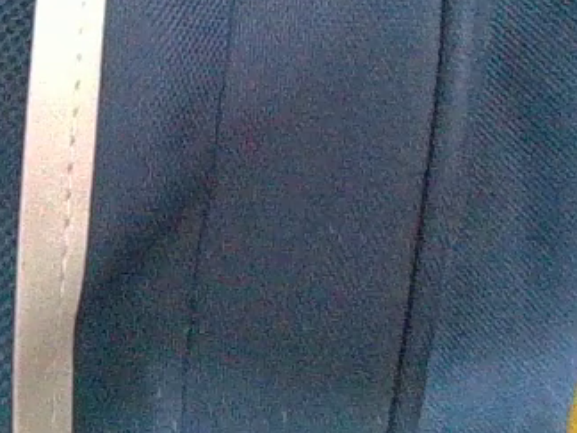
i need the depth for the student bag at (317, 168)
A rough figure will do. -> roughly 4 in
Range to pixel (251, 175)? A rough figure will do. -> roughly 4 in
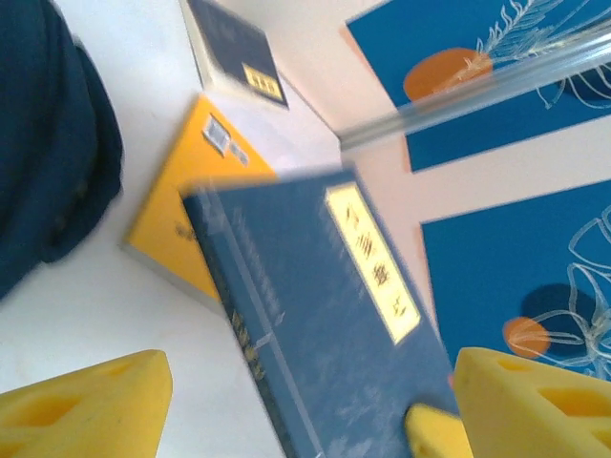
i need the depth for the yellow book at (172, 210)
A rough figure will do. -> roughly 13 in
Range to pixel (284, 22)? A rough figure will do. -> roughly 23 in
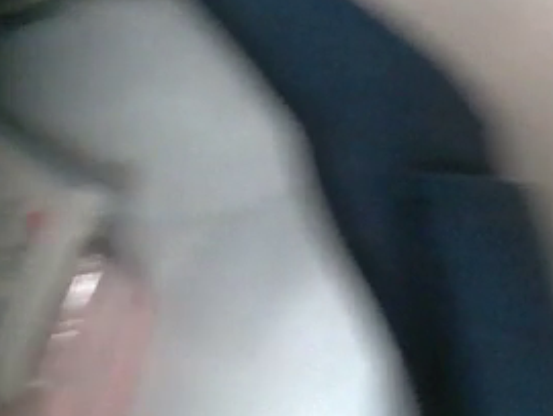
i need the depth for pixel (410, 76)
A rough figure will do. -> roughly 8 in
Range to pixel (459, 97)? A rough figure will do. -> roughly 9 in
